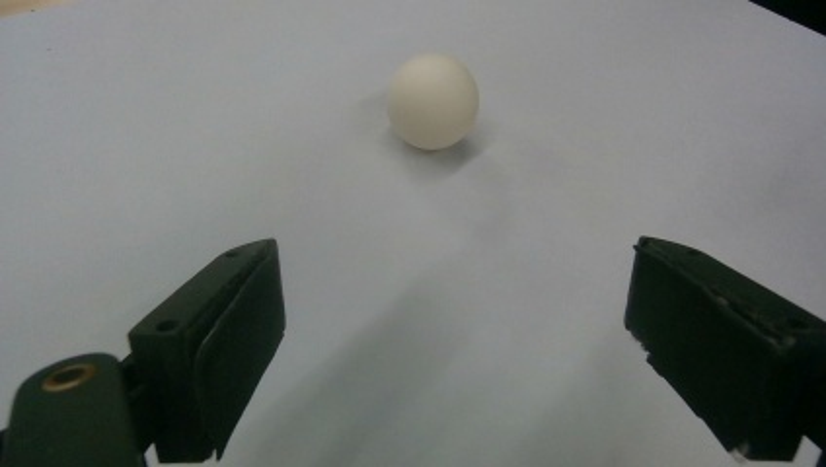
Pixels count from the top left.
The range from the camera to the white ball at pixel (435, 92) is 16.5 centimeters.
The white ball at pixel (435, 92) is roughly 3.7 centimeters across.
